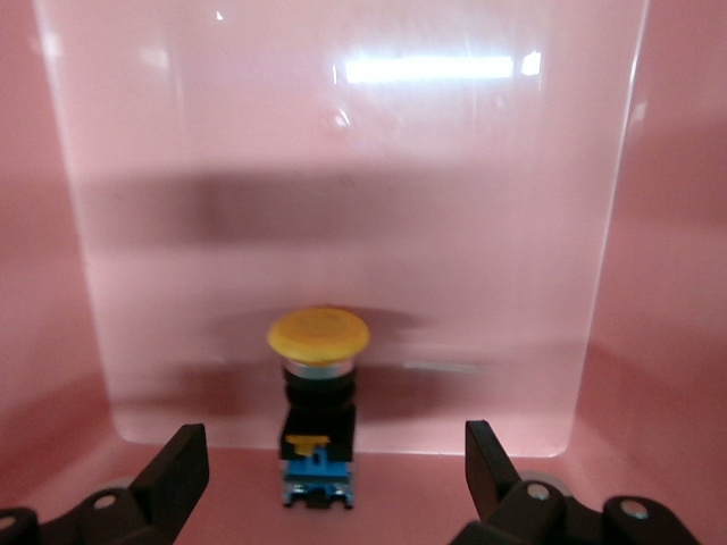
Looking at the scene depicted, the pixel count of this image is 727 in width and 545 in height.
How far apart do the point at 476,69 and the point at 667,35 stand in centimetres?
6.0

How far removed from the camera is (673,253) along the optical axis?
135 mm

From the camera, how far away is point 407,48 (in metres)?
0.159

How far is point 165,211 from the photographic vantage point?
0.182 meters

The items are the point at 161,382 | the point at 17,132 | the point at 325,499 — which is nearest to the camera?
the point at 17,132

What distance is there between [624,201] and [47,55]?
224 millimetres

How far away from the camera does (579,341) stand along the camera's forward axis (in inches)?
7.52

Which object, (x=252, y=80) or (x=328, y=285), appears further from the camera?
(x=328, y=285)

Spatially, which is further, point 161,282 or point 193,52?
point 161,282

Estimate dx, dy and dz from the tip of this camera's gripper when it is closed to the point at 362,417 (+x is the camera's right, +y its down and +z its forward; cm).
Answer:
(0.9, 0.9, 4.8)

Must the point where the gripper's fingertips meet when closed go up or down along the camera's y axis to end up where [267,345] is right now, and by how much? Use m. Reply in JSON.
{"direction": "up", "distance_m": 0.027}

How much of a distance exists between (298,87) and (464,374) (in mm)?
140

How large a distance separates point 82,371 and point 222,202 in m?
0.103

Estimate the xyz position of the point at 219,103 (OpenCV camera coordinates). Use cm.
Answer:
(-5.6, -6.5, 16.8)

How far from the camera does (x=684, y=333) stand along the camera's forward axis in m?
0.130

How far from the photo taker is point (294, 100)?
166mm

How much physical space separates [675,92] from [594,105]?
0.029 meters

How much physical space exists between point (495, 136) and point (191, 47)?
119 millimetres

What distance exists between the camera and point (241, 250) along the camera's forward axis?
18.6 cm

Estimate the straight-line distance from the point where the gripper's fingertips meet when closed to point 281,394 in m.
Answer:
0.055

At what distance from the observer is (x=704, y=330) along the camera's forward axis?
12.3cm

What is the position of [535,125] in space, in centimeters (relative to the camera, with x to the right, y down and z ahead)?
(6.4, -5.6, 16.6)

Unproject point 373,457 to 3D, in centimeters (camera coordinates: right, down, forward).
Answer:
(0.3, 9.0, 21.6)

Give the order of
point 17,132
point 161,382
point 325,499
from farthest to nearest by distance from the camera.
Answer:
point 161,382, point 325,499, point 17,132

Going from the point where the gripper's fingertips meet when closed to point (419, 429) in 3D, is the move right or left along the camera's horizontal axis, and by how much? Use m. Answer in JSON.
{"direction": "right", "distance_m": 0.037}

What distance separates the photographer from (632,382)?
0.516 feet

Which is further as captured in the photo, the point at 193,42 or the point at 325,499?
the point at 325,499
